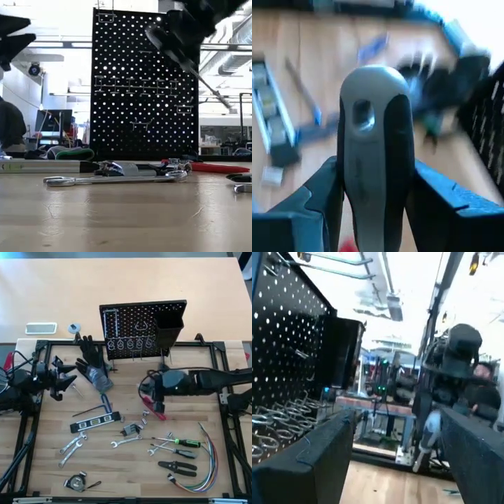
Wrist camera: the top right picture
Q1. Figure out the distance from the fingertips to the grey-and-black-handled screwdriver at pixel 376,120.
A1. ~3.7 cm

